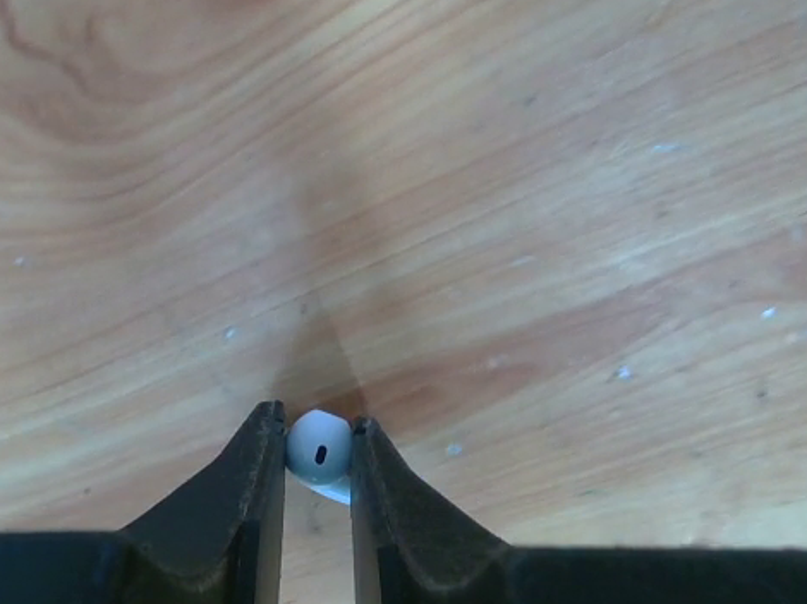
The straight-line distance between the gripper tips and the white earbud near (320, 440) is 0.007 m.
